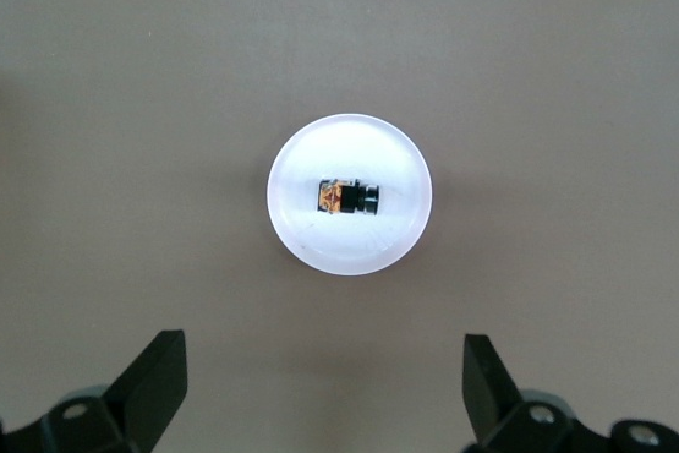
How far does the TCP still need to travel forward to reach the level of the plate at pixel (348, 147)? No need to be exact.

39 centimeters.

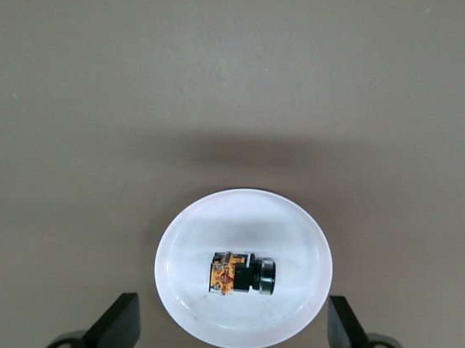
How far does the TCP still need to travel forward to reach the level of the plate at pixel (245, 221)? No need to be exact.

18 centimeters.

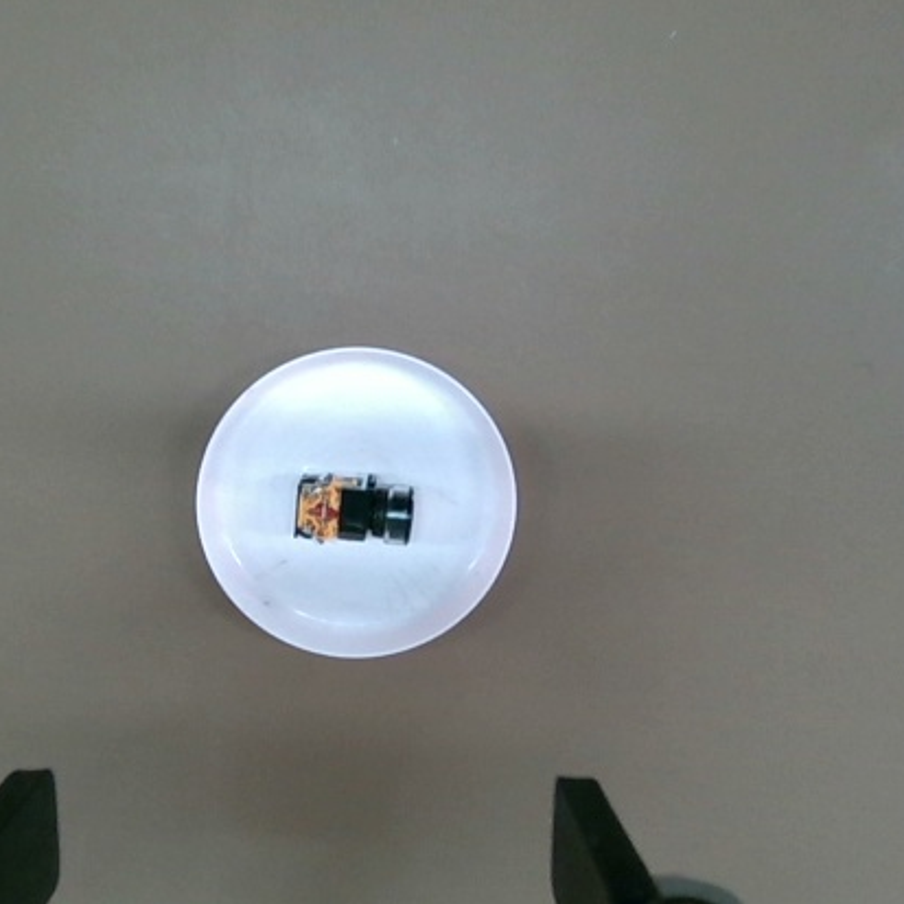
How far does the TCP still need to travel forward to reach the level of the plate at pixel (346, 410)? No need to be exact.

34 centimeters.

